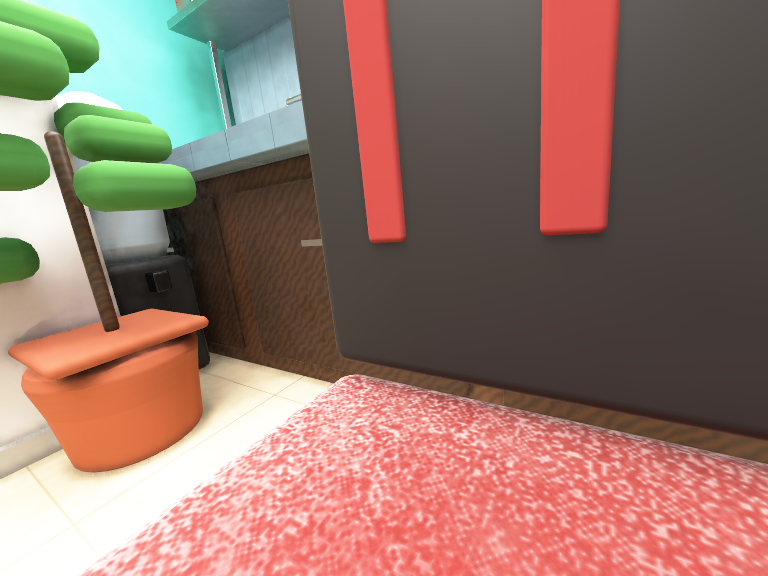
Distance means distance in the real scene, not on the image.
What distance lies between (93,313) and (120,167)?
2.037 feet

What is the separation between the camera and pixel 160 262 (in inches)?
54.24

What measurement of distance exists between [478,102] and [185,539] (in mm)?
298

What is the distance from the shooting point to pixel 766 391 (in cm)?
16.8

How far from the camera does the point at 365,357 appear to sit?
30.9cm

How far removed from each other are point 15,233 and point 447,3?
1.382 m

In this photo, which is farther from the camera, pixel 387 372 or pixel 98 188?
pixel 387 372

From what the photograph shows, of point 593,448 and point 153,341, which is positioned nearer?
point 593,448

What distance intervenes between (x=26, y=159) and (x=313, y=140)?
0.926m

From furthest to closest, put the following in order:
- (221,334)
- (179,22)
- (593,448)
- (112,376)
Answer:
(179,22), (221,334), (112,376), (593,448)

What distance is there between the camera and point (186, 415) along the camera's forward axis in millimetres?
1054

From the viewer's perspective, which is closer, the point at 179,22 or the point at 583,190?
the point at 583,190

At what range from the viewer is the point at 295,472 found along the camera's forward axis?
0.206 metres

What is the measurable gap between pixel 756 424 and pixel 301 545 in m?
0.245

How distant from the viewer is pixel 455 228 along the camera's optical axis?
232mm

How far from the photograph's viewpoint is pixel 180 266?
4.723 feet

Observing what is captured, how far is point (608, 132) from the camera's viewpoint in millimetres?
174

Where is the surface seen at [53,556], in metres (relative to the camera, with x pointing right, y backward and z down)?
(-0.708, -0.696, 0.575)

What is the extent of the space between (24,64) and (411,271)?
1.001m

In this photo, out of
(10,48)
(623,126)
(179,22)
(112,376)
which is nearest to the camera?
(623,126)

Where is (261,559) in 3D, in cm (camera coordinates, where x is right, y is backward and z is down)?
(-5.8, -15.5, 12.9)

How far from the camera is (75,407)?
852 millimetres

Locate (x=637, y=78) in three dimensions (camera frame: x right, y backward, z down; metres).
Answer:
(0.128, -0.164, -0.106)
